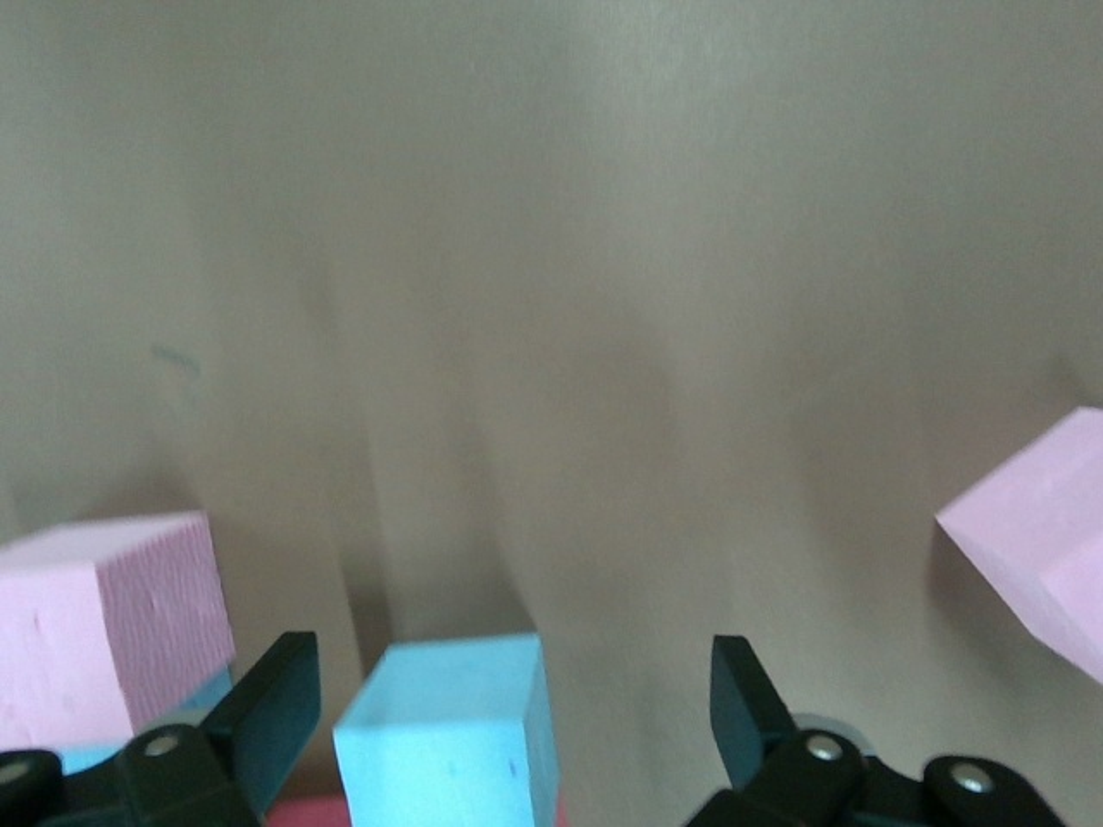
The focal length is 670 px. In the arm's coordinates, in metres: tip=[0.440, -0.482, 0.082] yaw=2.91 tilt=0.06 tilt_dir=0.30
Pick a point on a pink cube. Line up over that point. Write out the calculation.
Pink cube: pixel (112, 610)
Going straight down, the gripper lands at: (542, 558)
Gap right in the image ~ -0.132 m
Gap up in the image ~ 0.000 m
Image right, in the arm's axes = (cos(yaw), sin(yaw)) = (cos(2.91), sin(2.91)) = (-0.973, 0.230)
Image up, in the arm's axes = (-sin(yaw), cos(yaw)) = (-0.230, -0.973)
Move = gap right * image right + gap up * image up = -0.132 * (-0.973, 0.230) + 0.000 * (-0.230, -0.973) = (0.128, -0.030) m
New position = tip + move = (0.440, -0.482) + (0.128, -0.030) = (0.568, -0.512) m
Length of the move = sqrt(0.128**2 + (-0.030)**2) = 0.131 m
Lined up already (within 0.02 m)? 0.131 >= 0.02, so no
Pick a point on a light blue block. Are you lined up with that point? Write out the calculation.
Light blue block: pixel (445, 739)
Going straight down, the gripper lands at: (542, 558)
Gap right in the image ~ -0.025 m
Gap up in the image ~ -0.036 m
Image right, in the arm's axes = (cos(yaw), sin(yaw)) = (cos(2.91), sin(2.91)) = (-0.973, 0.230)
Image up, in the arm's axes = (-sin(yaw), cos(yaw)) = (-0.230, -0.973)
Move = gap right * image right + gap up * image up = -0.025 * (-0.973, 0.230) + (-0.036) * (-0.230, -0.973) = (0.033, 0.029) m
New position = tip + move = (0.440, -0.482) + (0.033, 0.029) = (0.473, -0.453) m
Length of the move = sqrt(0.033**2 + 0.029**2) = 0.044 m
Lined up (within 0.02 m)? 0.044 >= 0.02, so no
